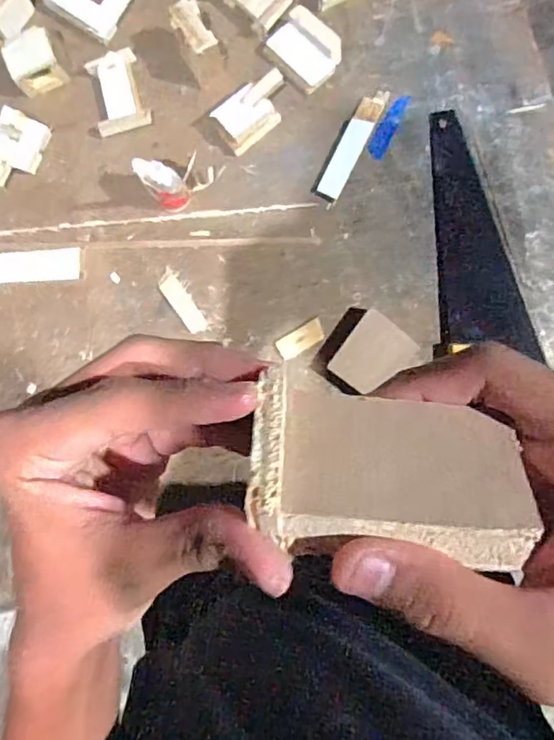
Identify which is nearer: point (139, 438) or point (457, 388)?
point (457, 388)

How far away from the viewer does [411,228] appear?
25.72 inches

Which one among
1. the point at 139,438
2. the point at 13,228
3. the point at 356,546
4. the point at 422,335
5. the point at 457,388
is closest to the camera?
the point at 356,546

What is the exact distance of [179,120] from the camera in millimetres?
694

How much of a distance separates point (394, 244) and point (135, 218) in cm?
32.4

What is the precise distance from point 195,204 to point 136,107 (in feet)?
0.479

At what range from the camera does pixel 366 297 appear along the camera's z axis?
0.645 m

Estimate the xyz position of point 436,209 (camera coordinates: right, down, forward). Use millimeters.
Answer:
(182, -185, 648)

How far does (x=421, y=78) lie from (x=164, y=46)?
1.071 ft

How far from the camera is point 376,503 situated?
0.160 meters

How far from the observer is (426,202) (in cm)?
64.9

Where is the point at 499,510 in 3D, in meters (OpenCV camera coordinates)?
(0.060, 0.038, 0.153)

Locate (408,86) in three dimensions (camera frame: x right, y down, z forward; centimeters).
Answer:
(15.2, -33.1, 65.1)

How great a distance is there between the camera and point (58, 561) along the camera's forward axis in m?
0.193

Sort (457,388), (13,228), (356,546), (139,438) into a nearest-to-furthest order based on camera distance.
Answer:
(356,546) < (457,388) < (139,438) < (13,228)

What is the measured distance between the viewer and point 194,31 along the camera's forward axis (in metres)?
0.615

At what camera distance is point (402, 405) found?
0.183 meters

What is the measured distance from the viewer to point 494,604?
0.154 m

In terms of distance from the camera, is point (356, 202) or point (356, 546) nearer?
point (356, 546)

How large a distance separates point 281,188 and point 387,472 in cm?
56.9

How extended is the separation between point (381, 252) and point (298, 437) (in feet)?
1.706

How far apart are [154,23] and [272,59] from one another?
16.7 cm

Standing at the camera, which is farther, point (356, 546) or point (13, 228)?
point (13, 228)
